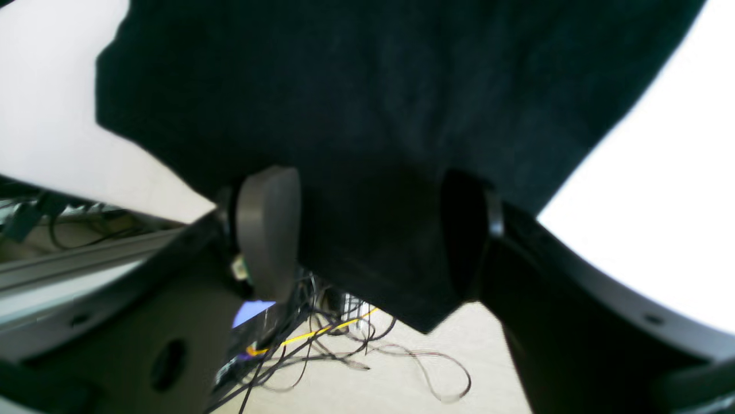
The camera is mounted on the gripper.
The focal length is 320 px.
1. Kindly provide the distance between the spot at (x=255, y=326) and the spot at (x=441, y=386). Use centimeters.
54.2 cm
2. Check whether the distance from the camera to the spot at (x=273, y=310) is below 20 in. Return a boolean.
false
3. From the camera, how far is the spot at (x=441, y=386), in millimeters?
885 mm
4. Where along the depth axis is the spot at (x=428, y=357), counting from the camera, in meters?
0.893 m
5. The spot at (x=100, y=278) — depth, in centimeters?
21.6 cm
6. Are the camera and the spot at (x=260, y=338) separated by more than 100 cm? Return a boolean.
false
